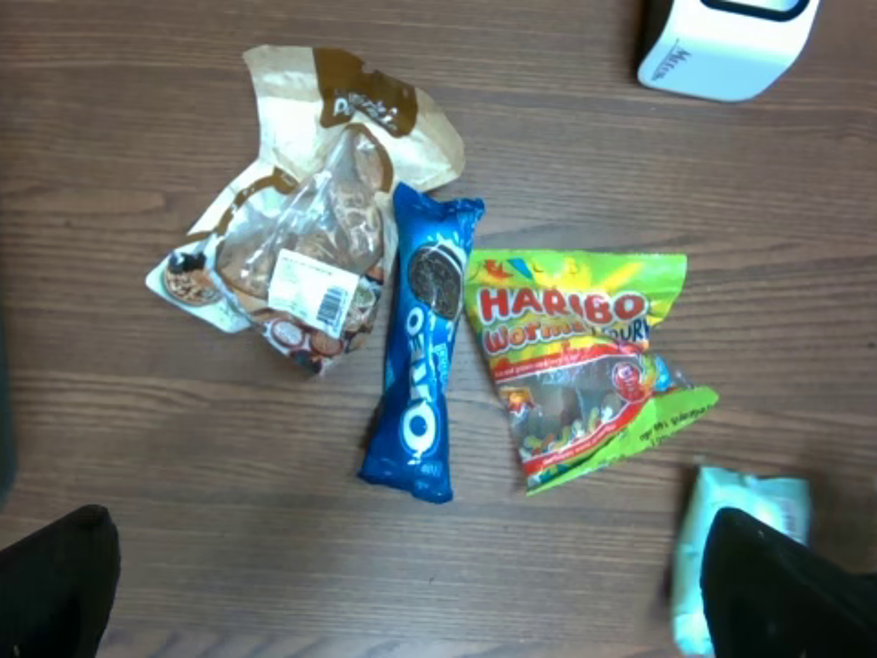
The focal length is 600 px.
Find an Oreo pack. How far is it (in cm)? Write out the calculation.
Pixel: (422, 348)
Endpoints: (405, 490), (441, 201)
Size in the image = sqrt((441 - 405)**2 + (490 - 201)**2) = 291 px
Physical size ~ 18.3 cm
Distance = focal length * physical size / size in the image = 600 * 18.3 / 291 = 37.7 cm
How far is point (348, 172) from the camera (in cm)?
37.4
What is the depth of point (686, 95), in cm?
42.5
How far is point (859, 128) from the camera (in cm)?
43.1
